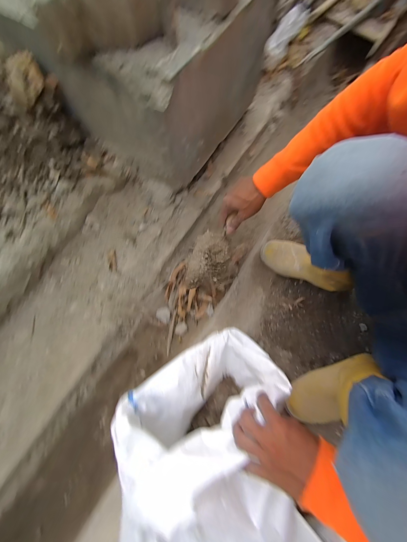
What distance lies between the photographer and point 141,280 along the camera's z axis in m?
0.64

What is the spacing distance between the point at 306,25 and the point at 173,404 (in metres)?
1.49

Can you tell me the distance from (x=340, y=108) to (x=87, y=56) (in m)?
0.47

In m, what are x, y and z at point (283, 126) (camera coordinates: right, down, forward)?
(0.347, -0.628, 0.918)

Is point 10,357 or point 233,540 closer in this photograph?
point 233,540

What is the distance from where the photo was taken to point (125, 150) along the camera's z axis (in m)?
0.59

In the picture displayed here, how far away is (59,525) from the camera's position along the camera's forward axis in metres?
0.57

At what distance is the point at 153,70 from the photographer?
1.242 ft

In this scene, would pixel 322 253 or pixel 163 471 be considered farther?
pixel 163 471

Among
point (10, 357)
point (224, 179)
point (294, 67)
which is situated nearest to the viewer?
point (10, 357)

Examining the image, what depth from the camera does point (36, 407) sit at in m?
0.53

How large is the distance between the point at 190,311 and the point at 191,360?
27.6cm

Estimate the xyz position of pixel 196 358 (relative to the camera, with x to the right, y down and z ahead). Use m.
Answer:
(-0.015, 0.193, 0.468)

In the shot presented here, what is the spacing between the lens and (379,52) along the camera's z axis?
0.89m

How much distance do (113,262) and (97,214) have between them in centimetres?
14.8

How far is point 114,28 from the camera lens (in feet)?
1.21

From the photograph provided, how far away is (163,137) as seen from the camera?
1.519 feet

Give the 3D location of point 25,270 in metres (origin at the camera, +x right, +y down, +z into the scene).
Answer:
(-0.453, -0.001, 0.540)

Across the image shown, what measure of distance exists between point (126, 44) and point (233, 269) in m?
0.56

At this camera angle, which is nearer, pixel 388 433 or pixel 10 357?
pixel 388 433

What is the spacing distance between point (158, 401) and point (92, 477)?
1.637 ft

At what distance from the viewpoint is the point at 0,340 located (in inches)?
21.80

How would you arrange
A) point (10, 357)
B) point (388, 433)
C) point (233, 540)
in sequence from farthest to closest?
point (10, 357) → point (233, 540) → point (388, 433)
